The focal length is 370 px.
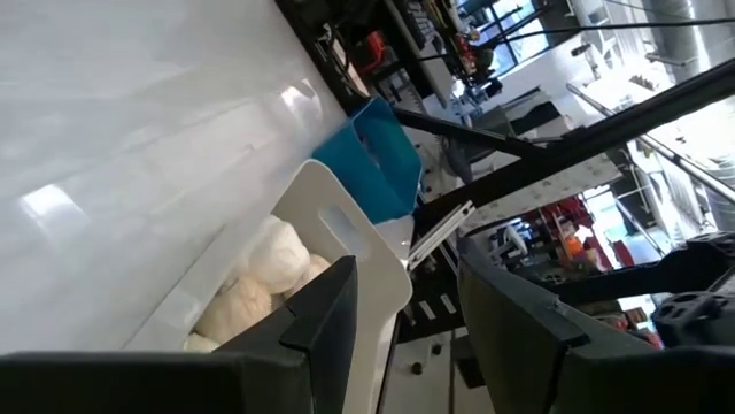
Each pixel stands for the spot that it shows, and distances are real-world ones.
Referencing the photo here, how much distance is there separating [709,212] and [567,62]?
2114 millimetres

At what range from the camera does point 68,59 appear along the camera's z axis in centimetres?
22.3

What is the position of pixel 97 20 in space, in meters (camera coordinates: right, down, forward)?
(-0.188, -0.131, 0.253)

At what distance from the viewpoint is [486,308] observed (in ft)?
0.28

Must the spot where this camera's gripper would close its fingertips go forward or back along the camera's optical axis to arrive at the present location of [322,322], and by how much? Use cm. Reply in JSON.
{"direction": "back", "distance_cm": 4.3}

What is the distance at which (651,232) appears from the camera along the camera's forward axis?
3935 millimetres

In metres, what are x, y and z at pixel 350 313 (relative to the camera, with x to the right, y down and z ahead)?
(-0.005, 0.025, 0.093)

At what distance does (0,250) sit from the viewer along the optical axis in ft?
0.53

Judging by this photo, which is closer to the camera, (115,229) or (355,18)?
(115,229)

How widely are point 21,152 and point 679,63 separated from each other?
4.75 m

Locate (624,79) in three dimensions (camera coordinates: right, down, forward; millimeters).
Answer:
(2704, -1398, 3929)

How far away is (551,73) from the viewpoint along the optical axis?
429.5cm

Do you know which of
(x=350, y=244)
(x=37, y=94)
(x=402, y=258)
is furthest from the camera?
(x=402, y=258)

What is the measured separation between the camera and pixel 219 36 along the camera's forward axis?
1.223 ft

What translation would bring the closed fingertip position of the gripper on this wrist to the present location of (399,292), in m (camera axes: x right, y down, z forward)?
(0.013, 0.047, 0.192)

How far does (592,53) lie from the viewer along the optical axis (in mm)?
4077

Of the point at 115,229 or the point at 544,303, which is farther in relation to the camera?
the point at 115,229

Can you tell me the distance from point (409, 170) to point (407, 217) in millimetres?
88

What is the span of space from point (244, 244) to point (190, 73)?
0.700 feet

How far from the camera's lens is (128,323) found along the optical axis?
191 mm

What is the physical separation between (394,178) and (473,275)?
18.89 inches

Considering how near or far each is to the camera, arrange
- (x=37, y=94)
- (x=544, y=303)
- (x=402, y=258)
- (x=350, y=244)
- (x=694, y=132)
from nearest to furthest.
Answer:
(x=544, y=303) → (x=37, y=94) → (x=350, y=244) → (x=402, y=258) → (x=694, y=132)

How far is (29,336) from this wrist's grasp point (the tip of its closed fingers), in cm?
16.7

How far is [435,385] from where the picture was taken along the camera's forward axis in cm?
229.4

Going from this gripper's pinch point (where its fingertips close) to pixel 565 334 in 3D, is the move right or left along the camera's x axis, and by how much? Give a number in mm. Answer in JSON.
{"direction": "right", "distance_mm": 22}

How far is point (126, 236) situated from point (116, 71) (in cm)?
12.0
